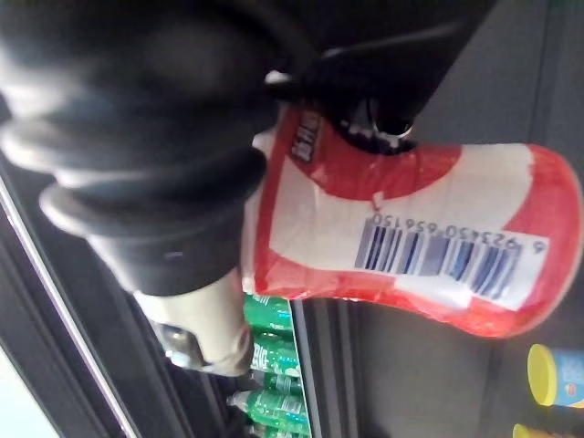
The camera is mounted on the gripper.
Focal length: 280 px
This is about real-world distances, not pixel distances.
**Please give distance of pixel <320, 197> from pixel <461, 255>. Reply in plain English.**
Measured in 3D, the distance from pixel <320, 197> to pixel <461, 255> is 1.5 inches.

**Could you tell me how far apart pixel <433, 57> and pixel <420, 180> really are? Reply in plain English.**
Measured in 3D, the distance from pixel <433, 57> to pixel <420, 180> is 1.1 inches.

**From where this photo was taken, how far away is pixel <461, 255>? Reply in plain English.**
From the lens, pixel <461, 255> is about 2.8 inches away.

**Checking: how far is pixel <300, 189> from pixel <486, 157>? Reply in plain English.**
A straight line from pixel <300, 189> to pixel <486, 157> would be 2.0 inches long.

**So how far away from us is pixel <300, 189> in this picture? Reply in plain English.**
Measured from the camera, pixel <300, 189> is 2.9 inches away.

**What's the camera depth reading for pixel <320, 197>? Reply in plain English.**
Along the camera's viewing axis, pixel <320, 197> is 2.9 inches out.

